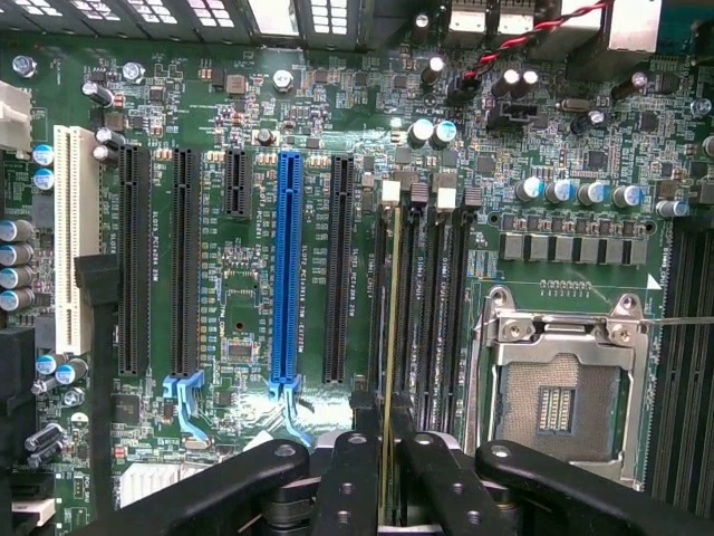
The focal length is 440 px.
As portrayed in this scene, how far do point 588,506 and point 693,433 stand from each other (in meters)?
0.150

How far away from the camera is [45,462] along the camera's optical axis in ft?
0.600

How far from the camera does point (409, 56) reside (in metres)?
0.174

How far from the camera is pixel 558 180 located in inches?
7.07

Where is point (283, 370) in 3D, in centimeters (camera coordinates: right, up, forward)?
(-2.9, -3.9, 17.6)

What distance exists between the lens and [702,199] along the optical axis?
7.02 inches

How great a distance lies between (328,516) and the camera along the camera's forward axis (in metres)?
0.076

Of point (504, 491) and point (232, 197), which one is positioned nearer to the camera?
point (504, 491)

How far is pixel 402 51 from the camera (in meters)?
0.174

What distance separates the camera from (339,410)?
0.185 metres

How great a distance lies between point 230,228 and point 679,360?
0.198m

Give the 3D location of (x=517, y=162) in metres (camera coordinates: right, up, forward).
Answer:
(0.066, 0.045, 0.179)

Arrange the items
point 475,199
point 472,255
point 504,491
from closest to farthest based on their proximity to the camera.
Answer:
1. point 504,491
2. point 475,199
3. point 472,255

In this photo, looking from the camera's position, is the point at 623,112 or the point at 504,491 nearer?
the point at 504,491

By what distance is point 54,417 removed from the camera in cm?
18.2

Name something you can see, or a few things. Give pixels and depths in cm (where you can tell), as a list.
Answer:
- open CPU socket (558, 391): 18.5 cm
- ram (391, 325)

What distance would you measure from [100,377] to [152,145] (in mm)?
94

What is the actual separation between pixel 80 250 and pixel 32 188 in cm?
3.7
